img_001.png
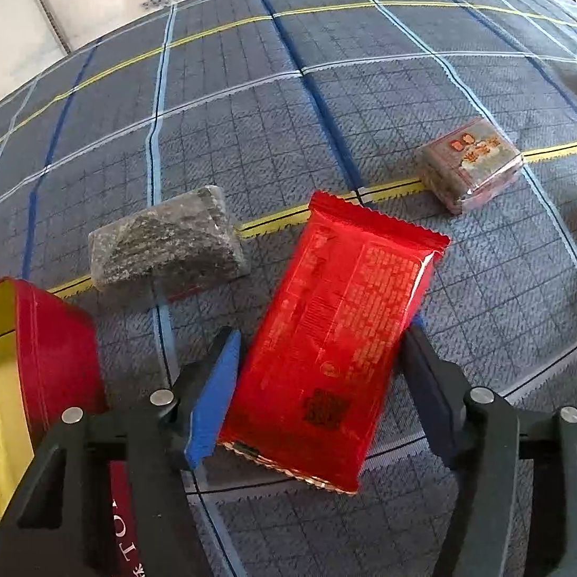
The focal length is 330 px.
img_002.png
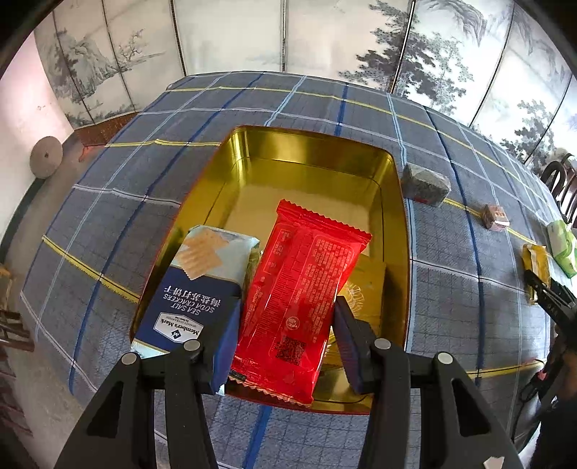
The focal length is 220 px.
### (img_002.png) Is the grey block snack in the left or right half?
right

